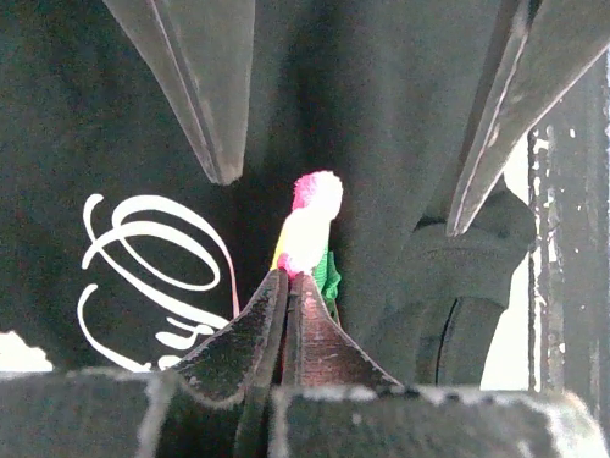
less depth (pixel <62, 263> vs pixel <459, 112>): pixel <62, 263>
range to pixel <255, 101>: 205 mm
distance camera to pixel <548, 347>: 278 mm
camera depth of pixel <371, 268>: 208 mm
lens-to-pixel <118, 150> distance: 188 mm
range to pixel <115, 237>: 188 mm
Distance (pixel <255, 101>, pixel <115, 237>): 73 mm
